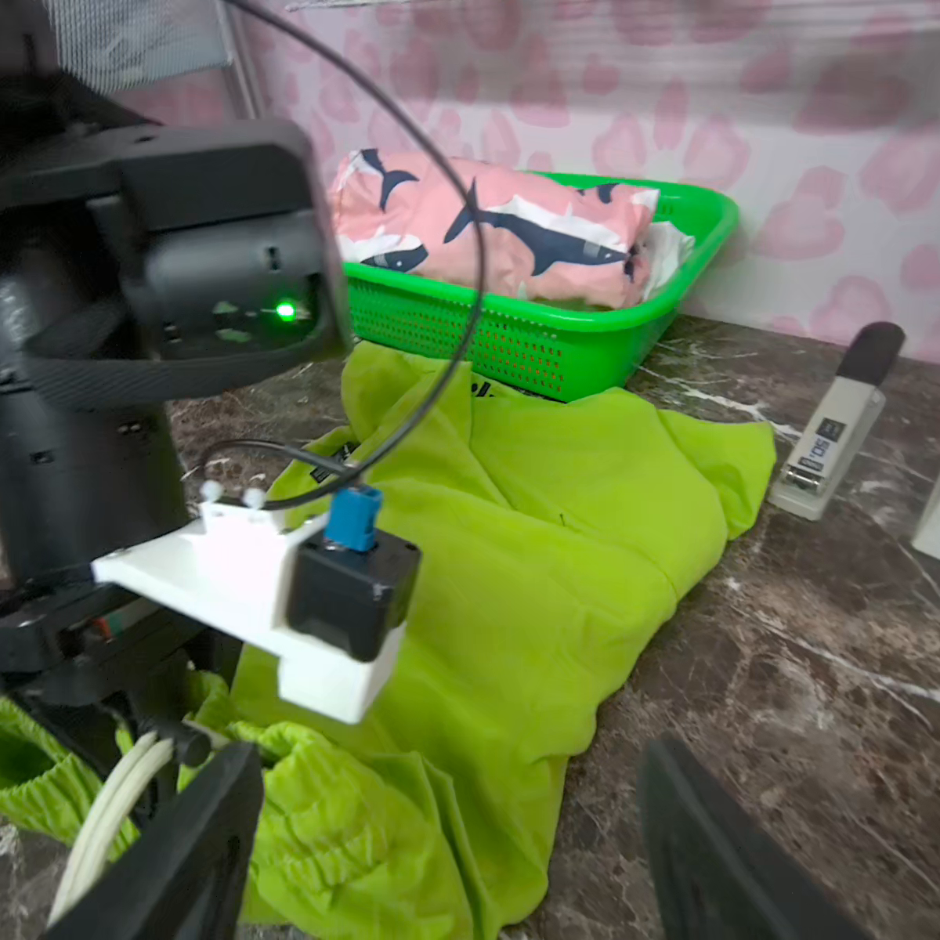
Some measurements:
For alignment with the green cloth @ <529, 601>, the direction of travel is right.
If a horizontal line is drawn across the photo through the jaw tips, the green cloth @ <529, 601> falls above it.
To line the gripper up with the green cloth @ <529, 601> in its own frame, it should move 0.04 meters to the right and 0.08 meters down.
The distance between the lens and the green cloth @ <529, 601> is 0.26 meters.
